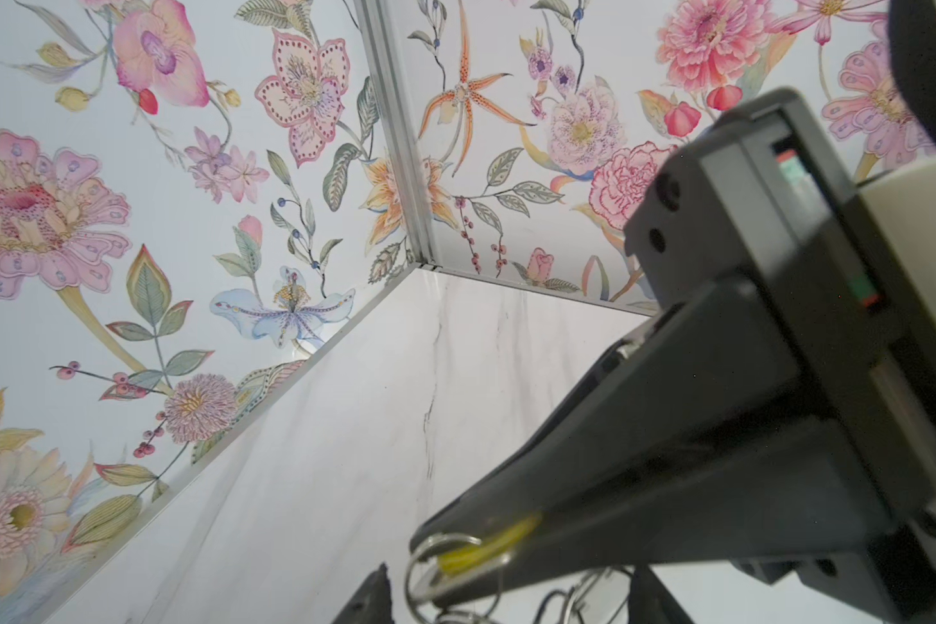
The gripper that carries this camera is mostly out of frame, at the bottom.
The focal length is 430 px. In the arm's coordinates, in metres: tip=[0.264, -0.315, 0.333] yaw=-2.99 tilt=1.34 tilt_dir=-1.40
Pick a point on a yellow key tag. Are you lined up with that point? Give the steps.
Yellow key tag: pixel (459, 562)
Spot straight below the gripper: (507, 599)
Gap right in the image ≈ -0.007 m
Gap up in the image ≈ -0.001 m
Image right, in the arm's axes = (cos(yaw), sin(yaw)) = (cos(-2.99), sin(-2.99)) = (-0.989, -0.151)
Image up, in the arm's axes = (-sin(yaw), cos(yaw)) = (0.151, -0.989)
Move = gap right * image right + gap up * image up = -0.007 * (-0.989, -0.151) + (-0.001) * (0.151, -0.989) = (0.007, 0.002) m
New position = tip + move = (0.264, -0.315) + (0.007, 0.002) = (0.271, -0.313) m
Distance to move = sqrt(0.007^2 + 0.002^2) = 0.007 m
Lined up (within 0.02 m)? 0.007 < 0.02, so yes
